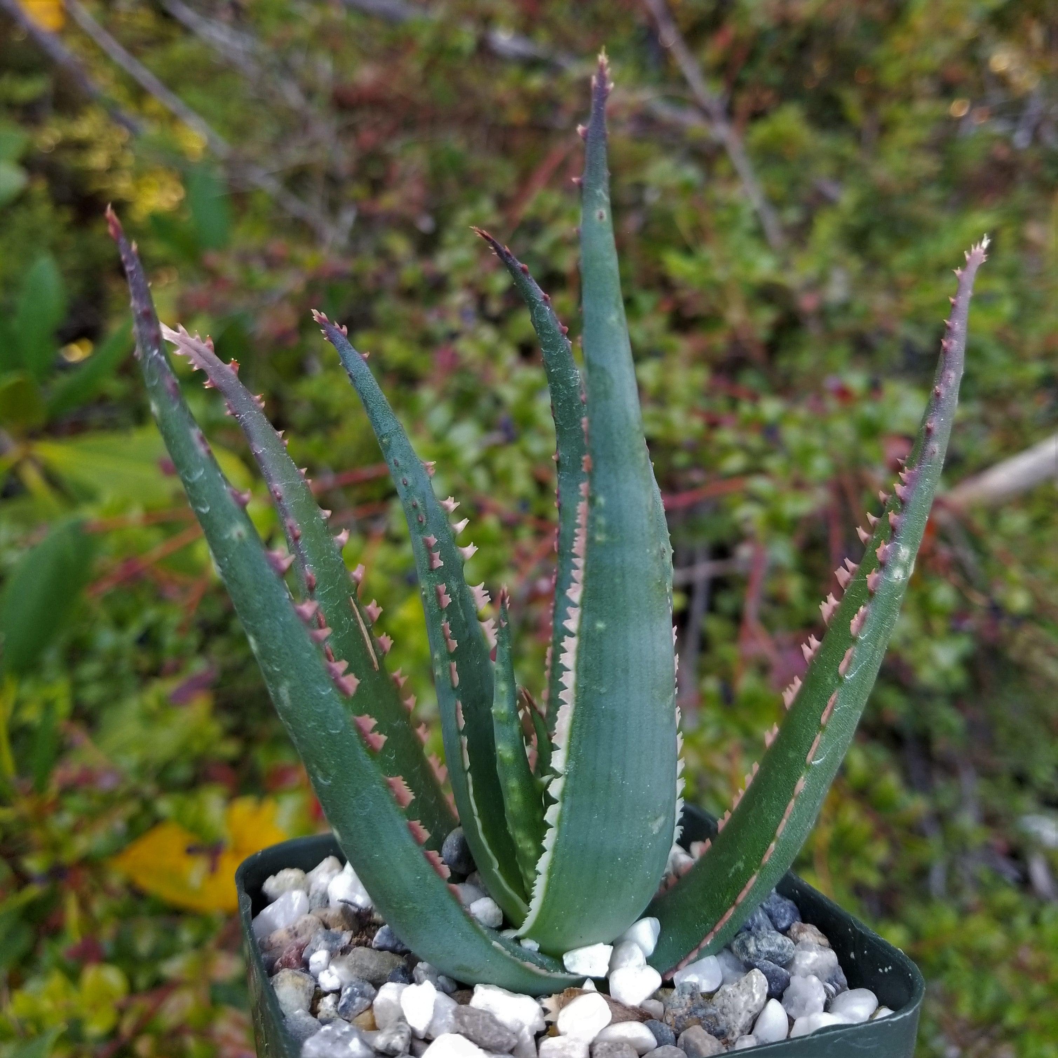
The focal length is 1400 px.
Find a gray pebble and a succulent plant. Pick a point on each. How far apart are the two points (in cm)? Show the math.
Gray pebble: pixel (367, 965), depth ≈ 18.6 cm
Succulent plant: pixel (604, 655), depth ≈ 16.8 cm
Difference in the image plane ≈ 5.2 cm
Depth difference = 18.6 - 16.8 = 1.8 cm
Straight-line distance = √(difference in the image plane² + depth difference²) = √(5.2² + 1.8²) = 5.5 cm
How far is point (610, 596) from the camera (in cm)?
16.6
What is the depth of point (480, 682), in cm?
19.3
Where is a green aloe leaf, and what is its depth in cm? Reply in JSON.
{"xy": [609, 635], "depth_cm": 16.7}
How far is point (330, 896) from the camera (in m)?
0.200
